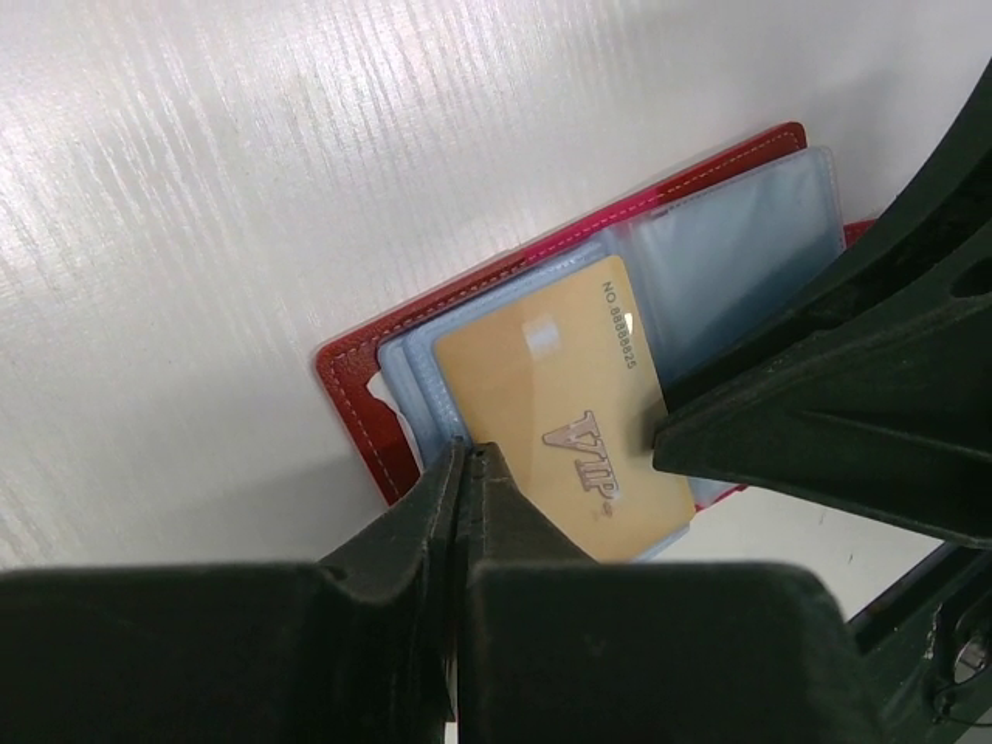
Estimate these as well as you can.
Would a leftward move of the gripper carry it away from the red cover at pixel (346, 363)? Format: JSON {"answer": false}
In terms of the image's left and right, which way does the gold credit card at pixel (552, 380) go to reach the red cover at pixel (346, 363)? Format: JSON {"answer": "left"}
